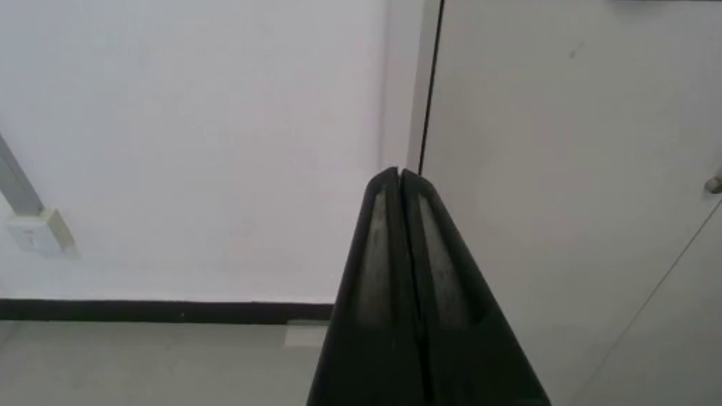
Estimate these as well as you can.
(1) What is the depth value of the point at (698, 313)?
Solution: 0.508 m
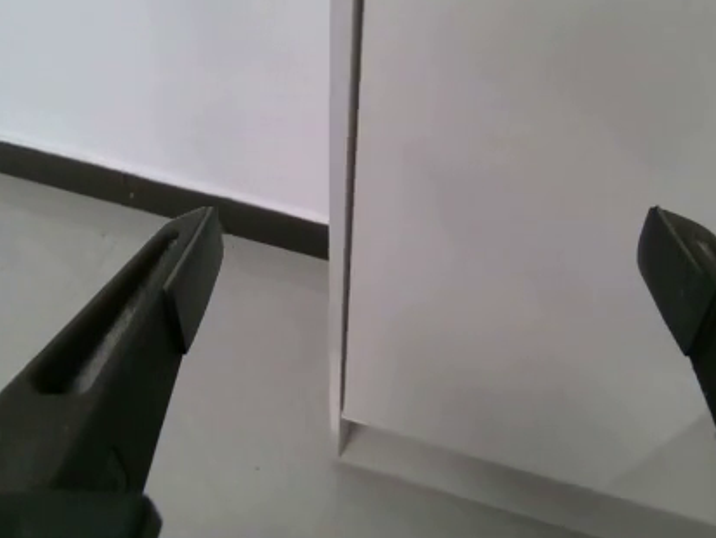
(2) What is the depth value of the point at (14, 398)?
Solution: 0.080 m
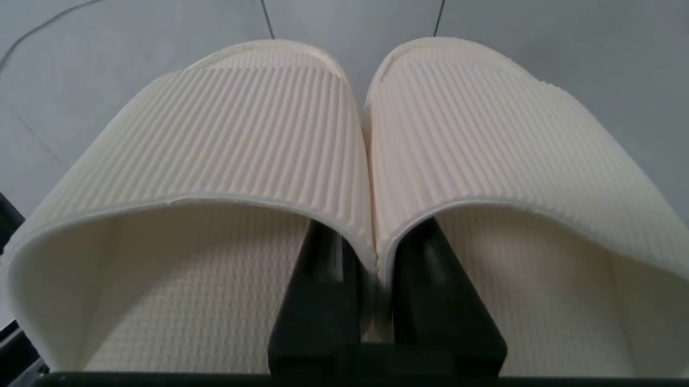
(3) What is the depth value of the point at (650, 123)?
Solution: 0.412 m
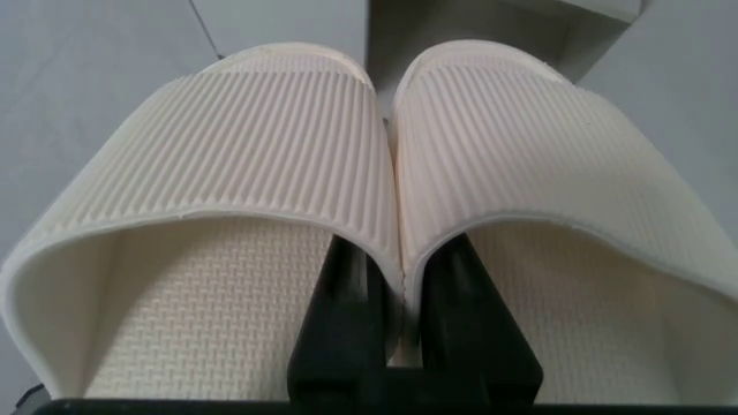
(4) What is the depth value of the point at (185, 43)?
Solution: 0.813 m
